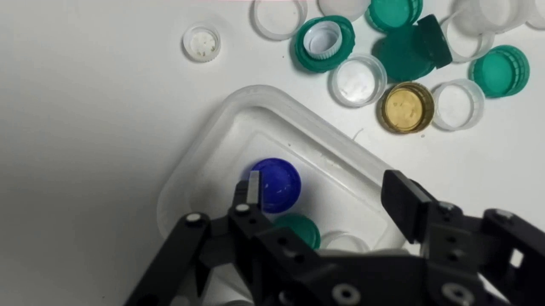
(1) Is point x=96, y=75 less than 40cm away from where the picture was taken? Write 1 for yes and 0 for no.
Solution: 1
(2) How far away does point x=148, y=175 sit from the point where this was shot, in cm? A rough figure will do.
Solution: The depth of point x=148, y=175 is 23cm.
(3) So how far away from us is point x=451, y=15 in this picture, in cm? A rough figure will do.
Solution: In this image, the depth of point x=451, y=15 is roughly 25cm.
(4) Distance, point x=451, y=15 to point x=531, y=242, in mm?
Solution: The direct distance between point x=451, y=15 and point x=531, y=242 works out to 208mm.
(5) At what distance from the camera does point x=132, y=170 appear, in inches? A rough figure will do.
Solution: Point x=132, y=170 appears at a camera distance of 9in.
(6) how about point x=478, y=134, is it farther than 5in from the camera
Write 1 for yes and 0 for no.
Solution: 1
